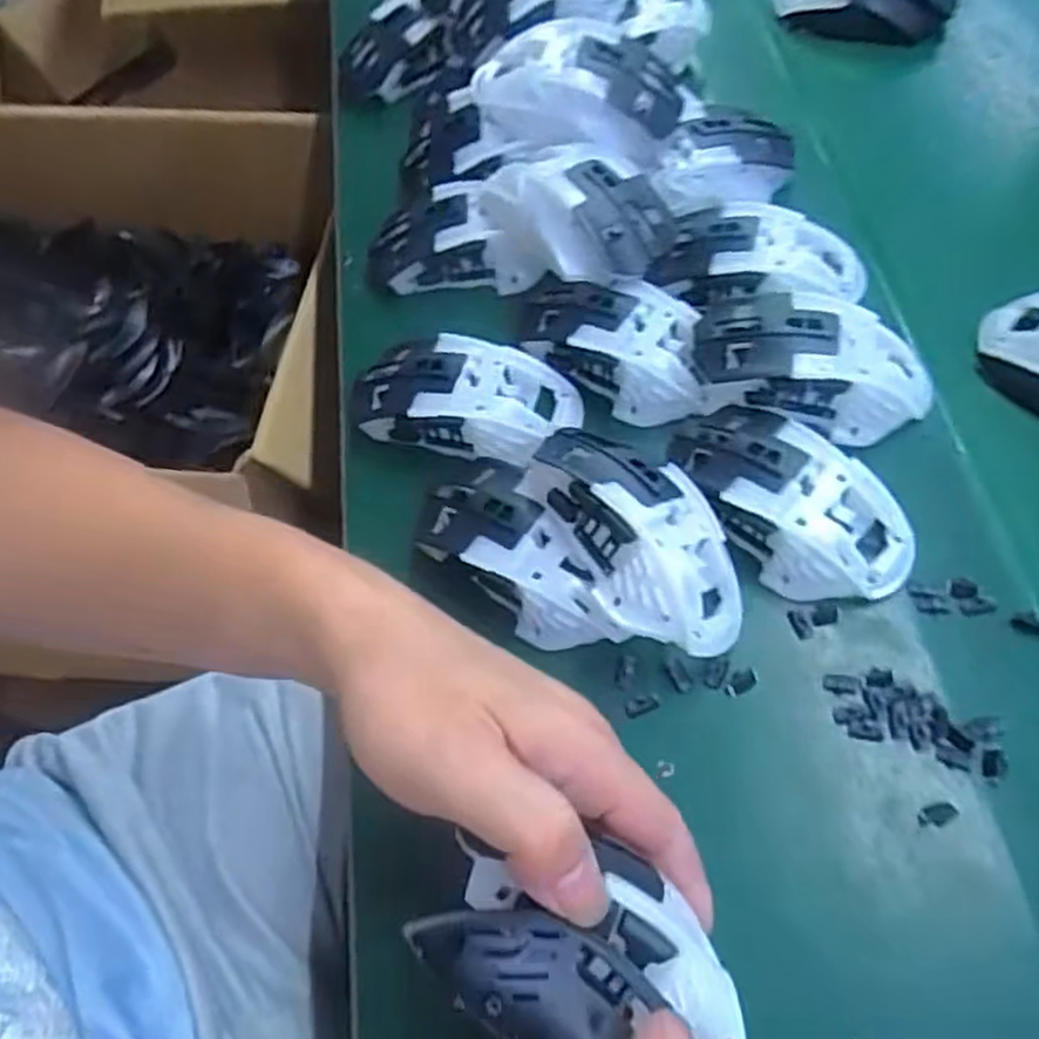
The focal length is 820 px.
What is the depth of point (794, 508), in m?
0.35
